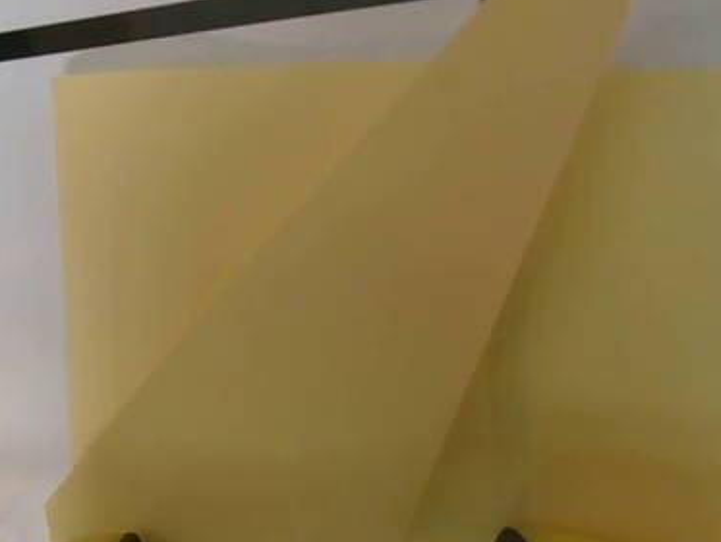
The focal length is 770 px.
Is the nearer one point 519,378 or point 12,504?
point 519,378

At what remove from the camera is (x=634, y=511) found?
89 millimetres

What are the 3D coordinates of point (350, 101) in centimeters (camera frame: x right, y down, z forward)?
(-0.1, -2.0, 9.2)

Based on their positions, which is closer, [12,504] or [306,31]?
[306,31]

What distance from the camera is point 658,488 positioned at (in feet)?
0.288

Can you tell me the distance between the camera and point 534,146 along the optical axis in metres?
0.086

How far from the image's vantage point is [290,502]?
98mm

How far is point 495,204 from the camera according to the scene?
8.8 centimetres

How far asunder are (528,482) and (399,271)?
0.097 ft

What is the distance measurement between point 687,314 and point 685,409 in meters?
0.011

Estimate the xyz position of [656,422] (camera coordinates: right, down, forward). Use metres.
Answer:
(0.033, 0.017, 0.087)

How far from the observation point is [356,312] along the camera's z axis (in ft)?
0.308

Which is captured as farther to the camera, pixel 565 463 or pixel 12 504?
pixel 12 504

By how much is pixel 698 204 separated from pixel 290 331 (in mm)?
49

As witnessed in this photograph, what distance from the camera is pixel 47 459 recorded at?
0.114 metres

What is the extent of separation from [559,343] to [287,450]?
0.119 ft

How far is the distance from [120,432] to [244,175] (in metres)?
0.042

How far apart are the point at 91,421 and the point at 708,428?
0.268ft

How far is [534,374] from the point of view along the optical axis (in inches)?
3.55

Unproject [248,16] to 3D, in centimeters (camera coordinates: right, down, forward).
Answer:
(-1.4, -3.1, 9.4)

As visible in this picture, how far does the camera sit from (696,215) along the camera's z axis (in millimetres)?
83
